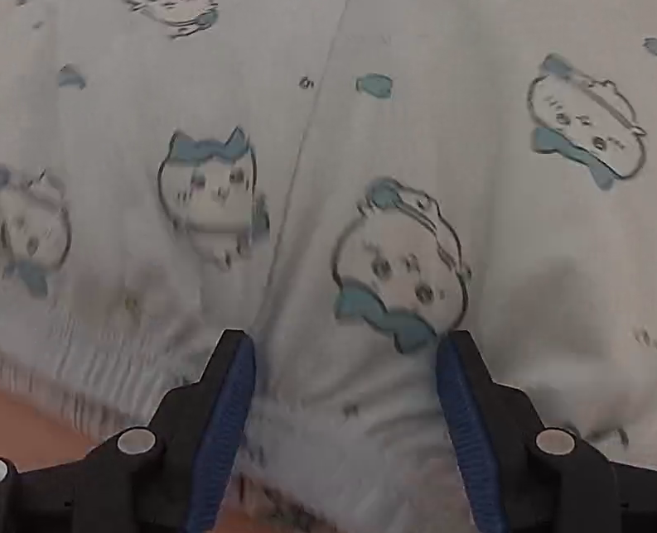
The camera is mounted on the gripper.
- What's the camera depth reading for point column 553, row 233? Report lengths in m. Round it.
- 0.13 m
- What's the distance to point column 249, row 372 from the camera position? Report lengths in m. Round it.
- 0.12 m
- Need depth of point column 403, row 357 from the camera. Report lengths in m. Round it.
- 0.13 m
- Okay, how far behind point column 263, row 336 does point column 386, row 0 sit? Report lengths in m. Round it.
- 0.02 m
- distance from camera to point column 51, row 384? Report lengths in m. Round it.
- 0.14 m
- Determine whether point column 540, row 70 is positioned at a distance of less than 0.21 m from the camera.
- yep
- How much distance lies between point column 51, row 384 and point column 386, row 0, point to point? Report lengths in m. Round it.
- 0.17 m
